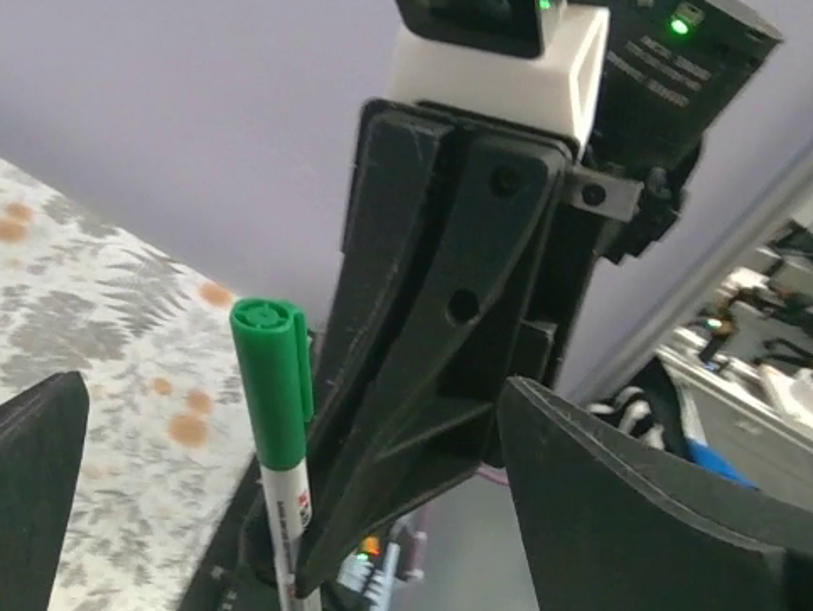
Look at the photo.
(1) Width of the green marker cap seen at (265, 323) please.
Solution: 0.6 in.
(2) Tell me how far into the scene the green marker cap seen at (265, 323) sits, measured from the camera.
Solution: 5.2 in.
